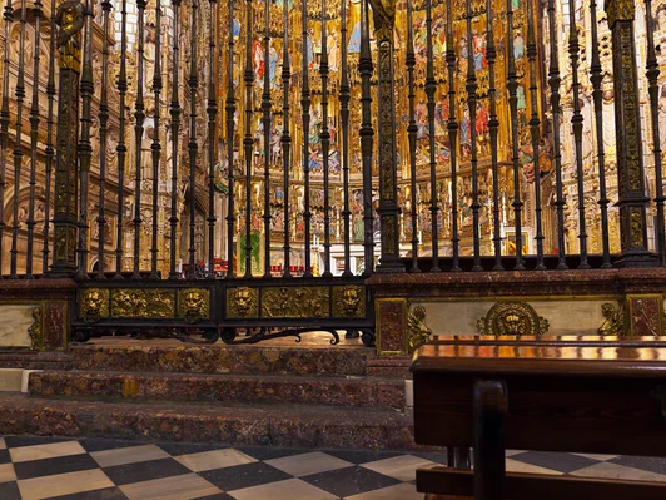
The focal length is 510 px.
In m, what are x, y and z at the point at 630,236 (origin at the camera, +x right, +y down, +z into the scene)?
(2.00, -0.09, 3.35)

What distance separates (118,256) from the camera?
4.28 metres

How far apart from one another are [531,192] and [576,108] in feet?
32.6

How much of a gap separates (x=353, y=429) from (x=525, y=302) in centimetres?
144

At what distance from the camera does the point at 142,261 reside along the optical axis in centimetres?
1246

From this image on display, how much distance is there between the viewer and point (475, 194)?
12.1ft

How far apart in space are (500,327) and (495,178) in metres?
1.09

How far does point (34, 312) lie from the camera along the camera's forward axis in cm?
415

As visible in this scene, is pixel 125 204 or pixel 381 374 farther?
pixel 125 204

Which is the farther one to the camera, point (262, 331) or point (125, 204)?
point (125, 204)

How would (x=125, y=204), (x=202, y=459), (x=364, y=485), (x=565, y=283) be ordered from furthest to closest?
(x=125, y=204) > (x=565, y=283) > (x=202, y=459) > (x=364, y=485)

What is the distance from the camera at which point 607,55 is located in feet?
36.3

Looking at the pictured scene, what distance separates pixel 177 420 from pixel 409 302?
1.70m

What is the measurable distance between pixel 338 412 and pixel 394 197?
1576 mm

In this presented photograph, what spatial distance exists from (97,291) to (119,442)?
1.47m

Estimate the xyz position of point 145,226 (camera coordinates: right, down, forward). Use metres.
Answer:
(-4.66, -0.59, 12.76)

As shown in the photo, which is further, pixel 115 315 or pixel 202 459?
pixel 115 315

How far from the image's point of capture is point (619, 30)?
3.54 m

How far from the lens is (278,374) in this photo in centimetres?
367

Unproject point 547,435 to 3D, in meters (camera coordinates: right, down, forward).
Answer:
(0.51, 0.44, 1.20)

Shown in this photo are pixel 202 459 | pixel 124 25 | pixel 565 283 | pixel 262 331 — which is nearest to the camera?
pixel 202 459

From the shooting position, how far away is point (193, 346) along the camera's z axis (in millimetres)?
3944

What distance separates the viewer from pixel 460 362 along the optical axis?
1190 millimetres
